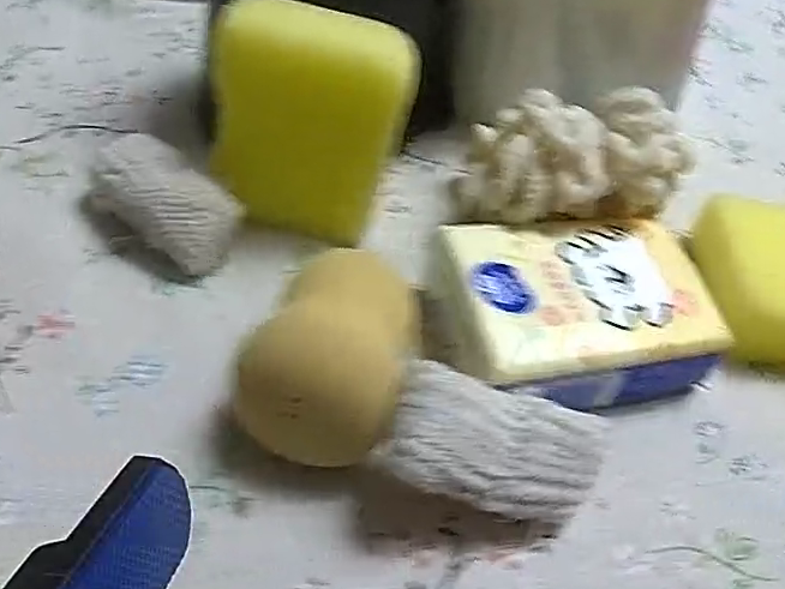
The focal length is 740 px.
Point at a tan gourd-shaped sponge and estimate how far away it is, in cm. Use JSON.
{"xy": [321, 373], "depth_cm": 15.3}
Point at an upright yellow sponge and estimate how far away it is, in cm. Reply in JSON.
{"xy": [306, 108], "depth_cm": 19.7}
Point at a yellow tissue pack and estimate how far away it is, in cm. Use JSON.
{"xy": [581, 314], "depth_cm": 19.2}
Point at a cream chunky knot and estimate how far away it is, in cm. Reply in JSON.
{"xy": [571, 157], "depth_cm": 20.4}
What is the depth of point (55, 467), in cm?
15.3
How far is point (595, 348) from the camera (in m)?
0.186
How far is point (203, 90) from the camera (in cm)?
26.7
